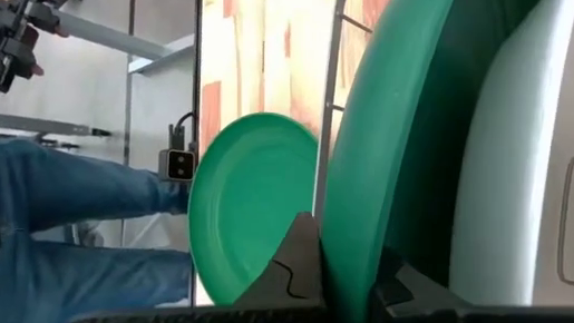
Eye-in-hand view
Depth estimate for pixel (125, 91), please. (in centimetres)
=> 224.6 centimetres
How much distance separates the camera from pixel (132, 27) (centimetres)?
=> 230.7 centimetres
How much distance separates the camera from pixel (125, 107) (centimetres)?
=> 223.5 centimetres
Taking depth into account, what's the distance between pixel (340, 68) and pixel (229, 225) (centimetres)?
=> 23.7 centimetres
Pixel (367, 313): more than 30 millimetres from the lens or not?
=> Yes
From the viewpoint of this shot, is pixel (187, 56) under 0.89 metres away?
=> No
